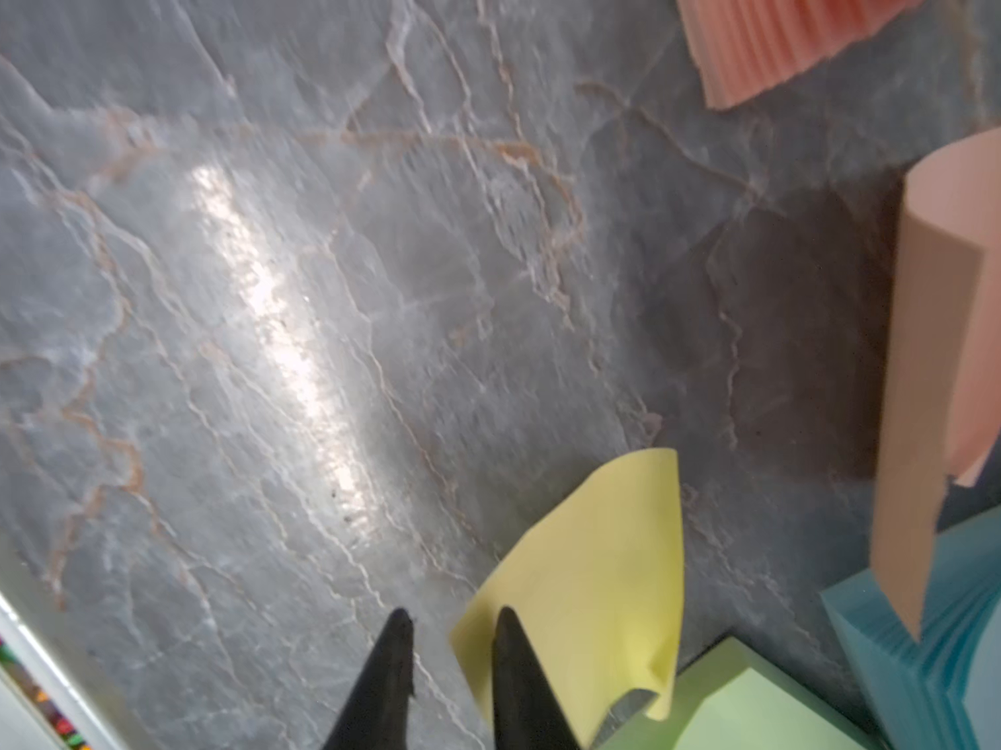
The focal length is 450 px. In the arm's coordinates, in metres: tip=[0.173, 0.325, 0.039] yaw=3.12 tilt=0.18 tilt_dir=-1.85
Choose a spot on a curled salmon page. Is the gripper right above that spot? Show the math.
Curled salmon page: at (756, 42)
Spot straight below the gripper: (446, 549)
Error right in the image: about 0.056 m
Error up in the image: about 0.109 m
Image right, in the arm's axes = (cos(yaw), sin(yaw)) = (cos(3.12), sin(3.12)) = (-1.000, 0.022)
Image up, in the arm's axes = (-sin(yaw), cos(yaw)) = (-0.022, -1.000)
Move = error right * image right + error up * image up = 0.056 * (-1.000, 0.022) + 0.109 * (-0.022, -1.000) = (-0.058, -0.108) m
New position = tip + move = (0.173, 0.325) + (-0.058, -0.108) = (0.115, 0.217) m
Length of the move = sqrt((-0.058)^2 + (-0.108)^2) = 0.123 m
Lined up (within 0.02 m)? 0.123 >= 0.02, so no
